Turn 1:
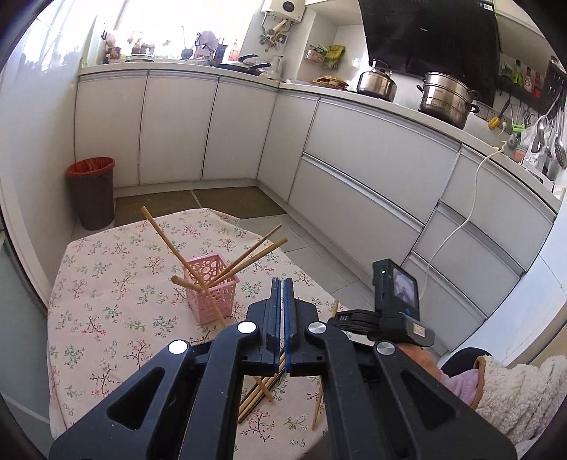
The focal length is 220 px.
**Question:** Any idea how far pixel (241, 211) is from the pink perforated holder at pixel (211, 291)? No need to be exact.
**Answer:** around 975 millimetres

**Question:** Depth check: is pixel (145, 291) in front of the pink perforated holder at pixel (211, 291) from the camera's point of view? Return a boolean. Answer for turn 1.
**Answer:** false

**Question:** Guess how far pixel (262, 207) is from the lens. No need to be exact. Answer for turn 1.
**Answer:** around 1354 millimetres

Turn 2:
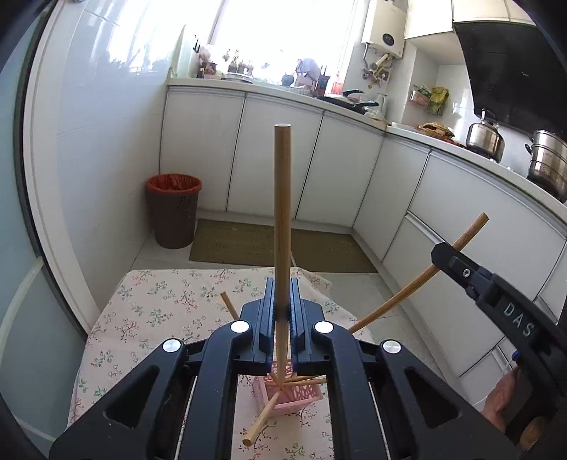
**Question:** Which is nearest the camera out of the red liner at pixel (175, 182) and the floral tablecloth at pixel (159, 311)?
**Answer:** the floral tablecloth

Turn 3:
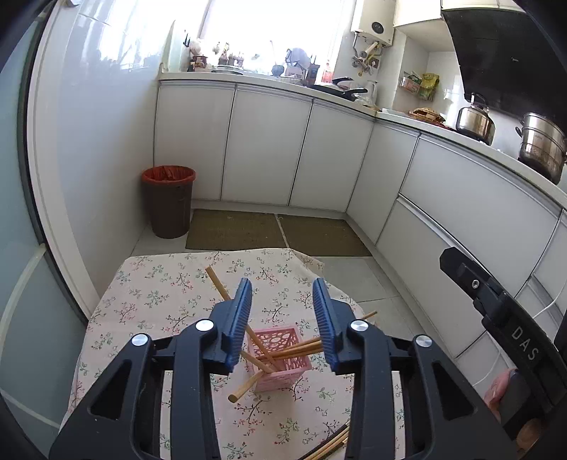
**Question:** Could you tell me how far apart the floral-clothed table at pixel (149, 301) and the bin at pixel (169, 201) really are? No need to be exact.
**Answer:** around 588 millimetres

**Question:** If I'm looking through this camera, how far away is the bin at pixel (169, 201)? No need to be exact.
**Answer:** around 852 millimetres

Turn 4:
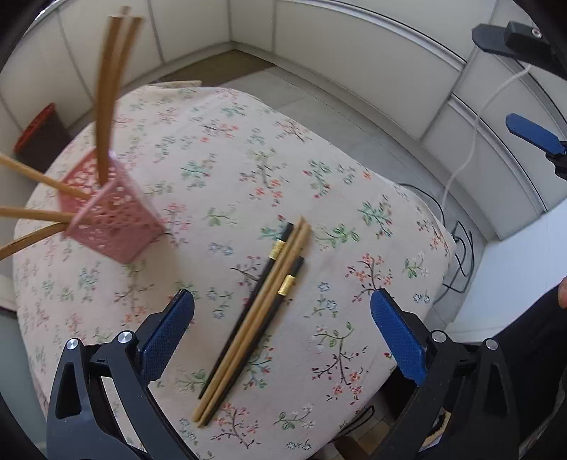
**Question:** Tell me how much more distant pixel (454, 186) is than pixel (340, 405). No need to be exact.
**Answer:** around 385 millimetres

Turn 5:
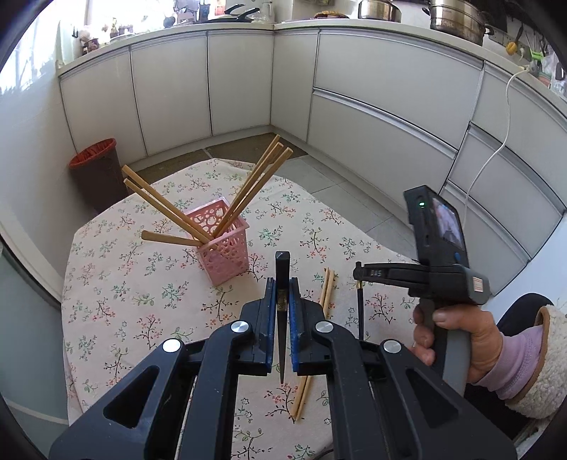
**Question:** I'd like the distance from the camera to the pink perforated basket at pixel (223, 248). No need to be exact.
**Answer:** around 277 millimetres

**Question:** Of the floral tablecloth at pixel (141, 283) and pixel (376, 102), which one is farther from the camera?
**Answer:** pixel (376, 102)

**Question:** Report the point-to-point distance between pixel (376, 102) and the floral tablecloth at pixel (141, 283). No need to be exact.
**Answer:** around 902 millimetres

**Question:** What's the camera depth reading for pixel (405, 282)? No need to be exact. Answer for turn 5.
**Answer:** around 164 millimetres

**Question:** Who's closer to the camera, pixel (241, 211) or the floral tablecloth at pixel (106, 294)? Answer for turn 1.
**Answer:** the floral tablecloth at pixel (106, 294)

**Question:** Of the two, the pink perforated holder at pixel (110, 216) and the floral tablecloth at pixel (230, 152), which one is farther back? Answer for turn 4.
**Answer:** the floral tablecloth

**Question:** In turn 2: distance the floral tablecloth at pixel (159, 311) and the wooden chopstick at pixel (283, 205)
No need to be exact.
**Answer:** around 424 millimetres

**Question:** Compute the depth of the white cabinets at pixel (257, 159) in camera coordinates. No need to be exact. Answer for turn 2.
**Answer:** around 1065 millimetres

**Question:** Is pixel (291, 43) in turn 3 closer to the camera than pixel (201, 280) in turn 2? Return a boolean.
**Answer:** false

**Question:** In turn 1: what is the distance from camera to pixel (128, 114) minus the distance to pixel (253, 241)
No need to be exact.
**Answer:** around 170 millimetres

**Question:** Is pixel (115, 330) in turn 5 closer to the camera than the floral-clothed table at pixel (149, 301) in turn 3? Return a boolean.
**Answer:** true

